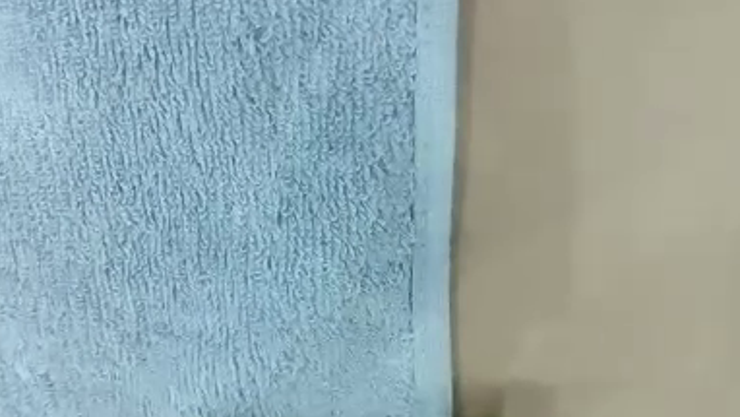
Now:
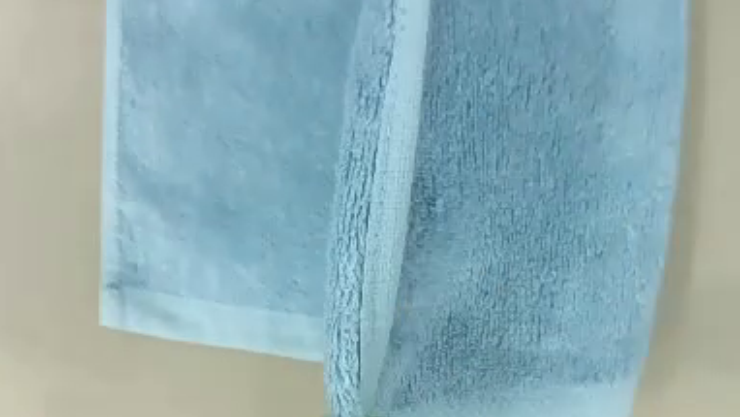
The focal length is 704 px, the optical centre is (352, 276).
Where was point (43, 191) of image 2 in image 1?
out of view
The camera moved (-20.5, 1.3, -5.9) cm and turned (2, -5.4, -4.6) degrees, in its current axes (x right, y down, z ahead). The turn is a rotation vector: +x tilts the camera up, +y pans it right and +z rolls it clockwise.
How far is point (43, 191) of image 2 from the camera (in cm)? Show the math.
In image 1: out of view, so can't triangulate
Estimated depth: about 25.8 cm
